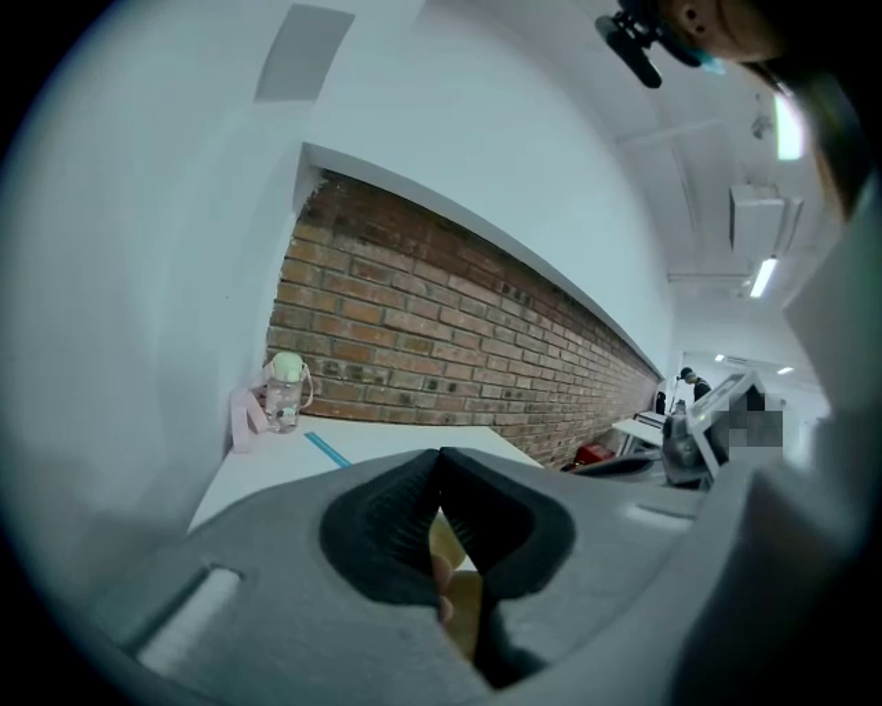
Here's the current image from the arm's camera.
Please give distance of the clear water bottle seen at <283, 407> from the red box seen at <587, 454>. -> 188.8 cm
